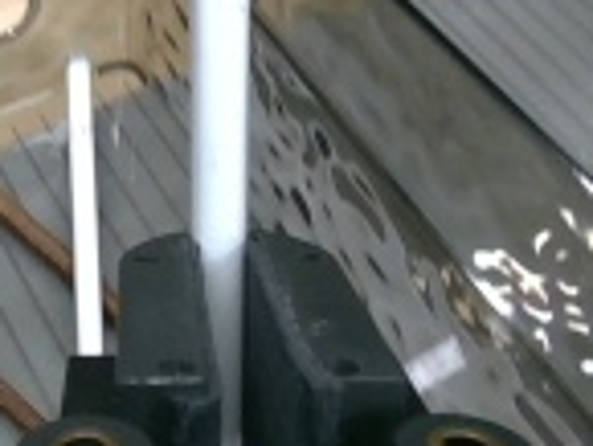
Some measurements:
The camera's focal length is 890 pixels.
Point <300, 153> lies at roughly 22.7 centimetres from the camera.
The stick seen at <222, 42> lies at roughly 9.7 centimetres from the camera.
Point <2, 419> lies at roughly 22.6 centimetres from the camera.
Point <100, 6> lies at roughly 26.7 centimetres from the camera.
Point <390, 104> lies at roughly 25.0 centimetres from the camera.
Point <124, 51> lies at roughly 28.7 centimetres from the camera.
